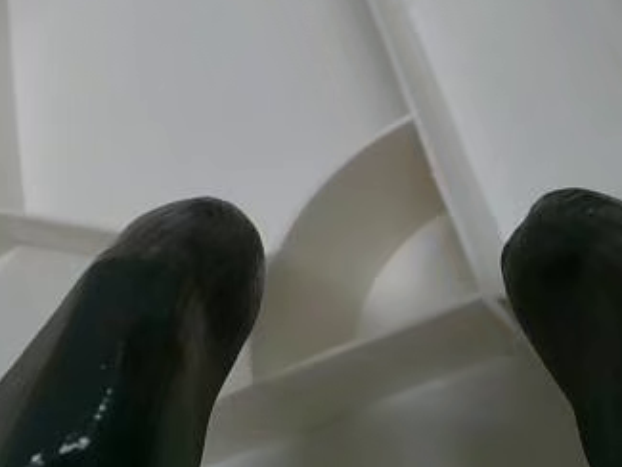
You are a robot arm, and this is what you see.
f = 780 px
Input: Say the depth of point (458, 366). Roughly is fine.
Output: 115 mm
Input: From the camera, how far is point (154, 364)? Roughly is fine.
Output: 64 mm
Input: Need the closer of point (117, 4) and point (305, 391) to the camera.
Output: point (305, 391)
